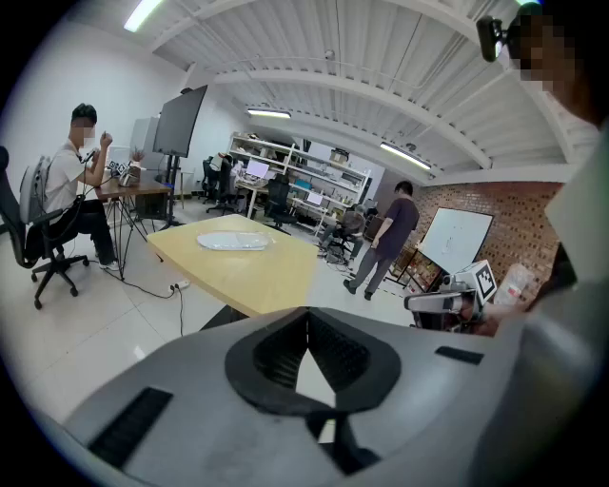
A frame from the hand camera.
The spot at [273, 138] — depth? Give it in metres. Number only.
4.38
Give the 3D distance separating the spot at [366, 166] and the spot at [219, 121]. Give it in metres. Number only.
5.15
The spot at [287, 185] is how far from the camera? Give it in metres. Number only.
2.67
